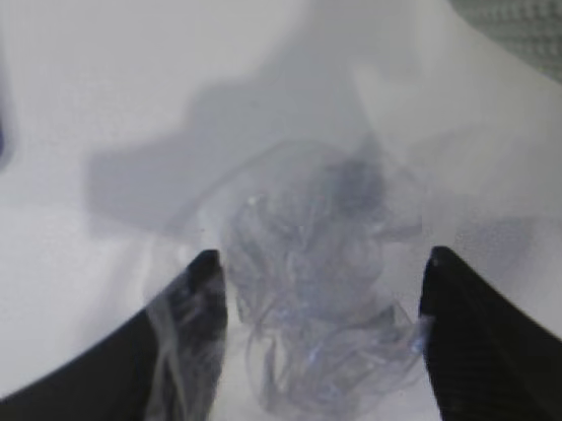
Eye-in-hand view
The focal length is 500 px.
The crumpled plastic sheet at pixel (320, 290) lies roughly 0.01 m from the fingertips.
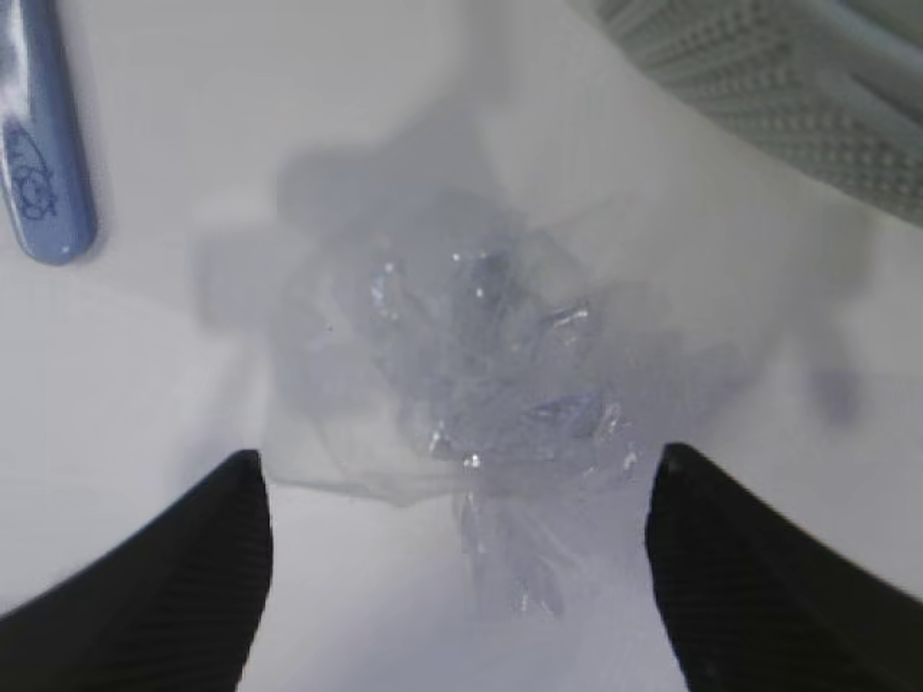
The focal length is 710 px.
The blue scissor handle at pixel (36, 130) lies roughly 0.11 m from the fingertips.
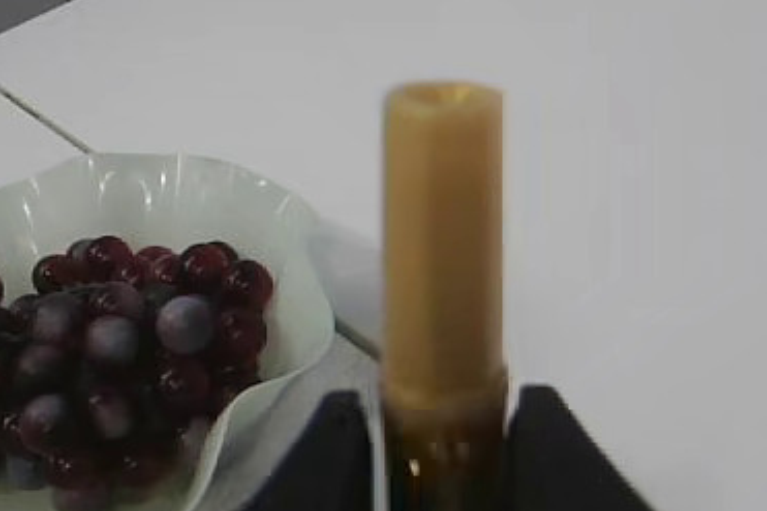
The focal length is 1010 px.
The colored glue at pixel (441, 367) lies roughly 0.02 m from the fingertips.
